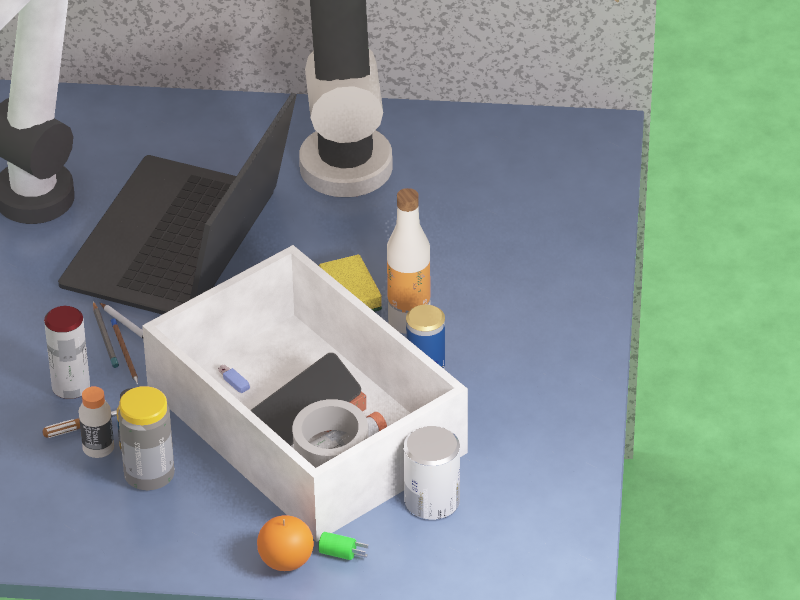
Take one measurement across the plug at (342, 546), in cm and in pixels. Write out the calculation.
Actual span: about 6.3 cm
Endpoints: (319, 541), (365, 552)
Span in pixels = sqrt((365 - 319)^2 + (552 - 541)^2) = 47 px
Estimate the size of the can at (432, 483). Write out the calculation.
Actual span: about 12.6 cm
Endpoints: (432, 426), (432, 519)
Span in pixels = 519 - 426 = 93 px
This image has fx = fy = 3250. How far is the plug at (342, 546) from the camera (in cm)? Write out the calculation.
Distance = focal length * actual span / span in pixels = 3250 * 6.3 / 47 = 435.6 cm
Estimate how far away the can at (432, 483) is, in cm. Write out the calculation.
Distance = focal length * actual span / span in pixels = 3250 * 12.6 / 93 = 440.3 cm
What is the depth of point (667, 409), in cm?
554.1
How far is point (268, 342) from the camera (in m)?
4.572
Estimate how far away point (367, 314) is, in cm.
443.9
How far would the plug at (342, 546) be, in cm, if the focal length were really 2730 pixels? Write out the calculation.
Distance = focal length * actual span / span in pixels = 2730 * 6.3 / 47 = 365.9 cm
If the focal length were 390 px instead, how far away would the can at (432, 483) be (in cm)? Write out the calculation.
Distance = focal length * actual span / span in pixels = 390 * 12.6 / 93 = 52.8 cm
